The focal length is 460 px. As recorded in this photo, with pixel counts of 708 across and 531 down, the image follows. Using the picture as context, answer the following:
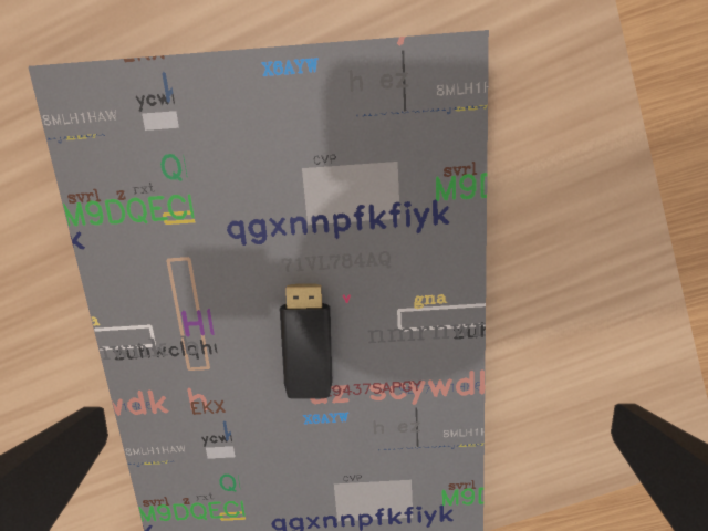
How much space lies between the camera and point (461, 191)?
17.7 cm

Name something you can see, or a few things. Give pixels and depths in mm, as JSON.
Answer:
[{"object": "plug", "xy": [305, 343], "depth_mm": 187}, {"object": "book", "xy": [262, 215], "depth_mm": 180}]

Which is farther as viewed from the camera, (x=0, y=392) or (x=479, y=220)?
(x=0, y=392)

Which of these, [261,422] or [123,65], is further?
[261,422]

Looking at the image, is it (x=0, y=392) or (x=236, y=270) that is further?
(x=0, y=392)

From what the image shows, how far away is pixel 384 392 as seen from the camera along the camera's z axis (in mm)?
201

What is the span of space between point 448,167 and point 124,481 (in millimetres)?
218

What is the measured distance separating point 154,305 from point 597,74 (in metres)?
0.20

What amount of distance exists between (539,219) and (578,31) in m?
0.07

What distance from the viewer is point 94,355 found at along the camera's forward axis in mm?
209

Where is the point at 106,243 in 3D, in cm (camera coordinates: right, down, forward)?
(-9.9, -0.9, 18.3)

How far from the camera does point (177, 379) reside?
200 millimetres

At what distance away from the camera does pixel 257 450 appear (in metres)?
0.21

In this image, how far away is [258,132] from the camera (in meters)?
0.17

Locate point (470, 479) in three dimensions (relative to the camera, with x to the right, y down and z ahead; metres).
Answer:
(0.055, 0.101, 0.214)

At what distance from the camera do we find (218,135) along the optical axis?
171 millimetres

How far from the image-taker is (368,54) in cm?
16.3

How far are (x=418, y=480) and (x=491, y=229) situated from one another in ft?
0.40
